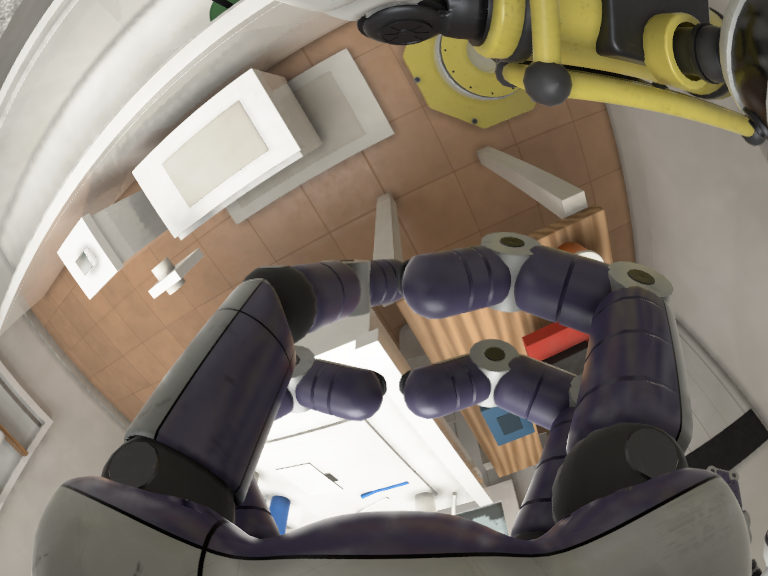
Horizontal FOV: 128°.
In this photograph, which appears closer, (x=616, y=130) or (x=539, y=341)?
(x=539, y=341)

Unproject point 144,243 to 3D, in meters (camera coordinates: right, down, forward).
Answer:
(-0.865, -0.161, 1.024)

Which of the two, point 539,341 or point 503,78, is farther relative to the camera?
point 539,341

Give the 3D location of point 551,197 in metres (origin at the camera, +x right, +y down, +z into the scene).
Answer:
(0.384, -0.208, 0.705)

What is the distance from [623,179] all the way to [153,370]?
3.033 meters

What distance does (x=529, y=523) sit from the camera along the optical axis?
0.088 meters

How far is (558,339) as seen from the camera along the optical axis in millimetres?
674

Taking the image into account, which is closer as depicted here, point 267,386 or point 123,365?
point 267,386

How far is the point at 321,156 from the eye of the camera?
1299 mm

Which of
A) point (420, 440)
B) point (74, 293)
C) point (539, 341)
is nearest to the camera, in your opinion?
point (539, 341)

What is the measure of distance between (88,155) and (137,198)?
1.023 ft

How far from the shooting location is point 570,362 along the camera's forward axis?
0.676 metres

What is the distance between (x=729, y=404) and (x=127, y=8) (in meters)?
2.823

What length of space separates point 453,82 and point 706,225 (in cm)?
108.3

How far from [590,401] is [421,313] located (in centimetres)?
7.0

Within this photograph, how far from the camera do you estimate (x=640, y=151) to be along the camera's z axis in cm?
108.5

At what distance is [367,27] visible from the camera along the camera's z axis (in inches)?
13.59

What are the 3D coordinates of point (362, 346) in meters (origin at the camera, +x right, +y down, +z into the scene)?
(-0.039, 0.107, 0.620)

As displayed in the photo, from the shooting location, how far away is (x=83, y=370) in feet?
6.632

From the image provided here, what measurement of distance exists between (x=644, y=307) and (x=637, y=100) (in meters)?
0.372

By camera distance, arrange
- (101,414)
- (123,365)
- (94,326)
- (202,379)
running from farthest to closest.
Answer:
(101,414) > (123,365) > (94,326) > (202,379)

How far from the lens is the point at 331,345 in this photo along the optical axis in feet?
2.214

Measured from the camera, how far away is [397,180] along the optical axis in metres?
1.374
